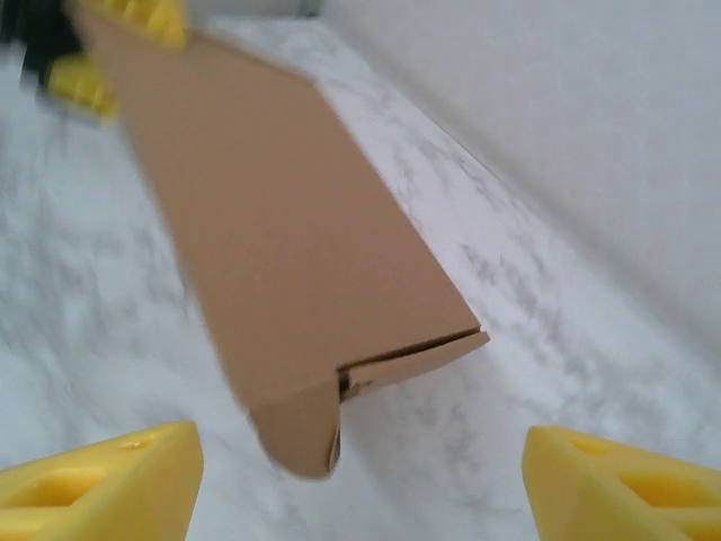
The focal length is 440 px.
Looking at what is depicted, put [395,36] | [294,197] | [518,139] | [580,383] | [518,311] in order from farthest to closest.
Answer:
[395,36] > [518,139] > [518,311] > [580,383] > [294,197]

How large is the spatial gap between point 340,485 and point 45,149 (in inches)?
16.39

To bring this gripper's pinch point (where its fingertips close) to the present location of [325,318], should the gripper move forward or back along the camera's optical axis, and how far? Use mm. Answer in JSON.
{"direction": "forward", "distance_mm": 119}

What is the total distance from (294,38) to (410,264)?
1.991ft

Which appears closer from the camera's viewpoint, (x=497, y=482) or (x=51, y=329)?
(x=51, y=329)

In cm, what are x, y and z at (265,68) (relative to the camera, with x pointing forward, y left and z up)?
(33.7, 7.3, 15.7)

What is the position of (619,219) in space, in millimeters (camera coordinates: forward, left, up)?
(584, -343, 73)

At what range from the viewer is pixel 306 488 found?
1.025 feet

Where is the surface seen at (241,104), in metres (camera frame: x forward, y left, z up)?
(0.284, 0.076, 0.109)

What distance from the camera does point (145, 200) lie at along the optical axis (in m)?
0.429

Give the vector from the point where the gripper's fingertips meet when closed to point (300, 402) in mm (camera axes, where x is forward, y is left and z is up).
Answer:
(82, 24, -15)

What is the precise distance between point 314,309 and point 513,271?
1.267 ft

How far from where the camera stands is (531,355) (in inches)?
18.11

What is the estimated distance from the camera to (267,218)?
23.1 centimetres

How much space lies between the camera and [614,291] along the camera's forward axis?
578 mm

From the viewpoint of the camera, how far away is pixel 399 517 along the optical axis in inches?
12.58

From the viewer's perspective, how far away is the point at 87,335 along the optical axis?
13.01 inches

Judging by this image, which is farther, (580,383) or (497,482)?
(580,383)

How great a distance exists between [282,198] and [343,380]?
0.110 meters

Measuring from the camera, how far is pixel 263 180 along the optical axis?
9.78 inches

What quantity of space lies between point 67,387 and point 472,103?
642 mm

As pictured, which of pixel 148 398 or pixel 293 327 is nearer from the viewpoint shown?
pixel 293 327

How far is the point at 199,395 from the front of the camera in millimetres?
329

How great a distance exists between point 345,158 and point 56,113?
1.132 feet

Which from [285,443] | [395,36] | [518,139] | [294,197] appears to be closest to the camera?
[285,443]

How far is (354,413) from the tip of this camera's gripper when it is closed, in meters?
0.278

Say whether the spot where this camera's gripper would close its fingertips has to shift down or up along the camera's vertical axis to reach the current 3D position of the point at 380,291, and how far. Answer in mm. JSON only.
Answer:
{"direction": "up", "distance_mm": 26}
